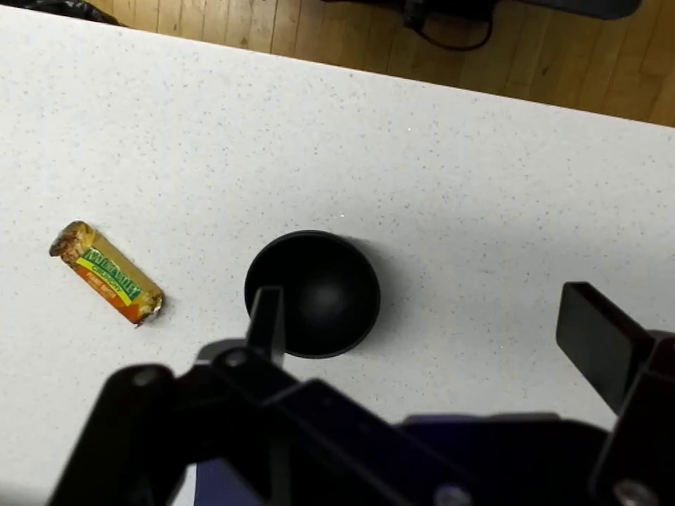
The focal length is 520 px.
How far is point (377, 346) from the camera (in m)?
0.526
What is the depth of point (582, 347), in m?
0.147
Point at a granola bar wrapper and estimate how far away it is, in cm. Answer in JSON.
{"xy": [110, 273], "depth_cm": 50.8}
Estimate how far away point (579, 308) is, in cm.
14.8
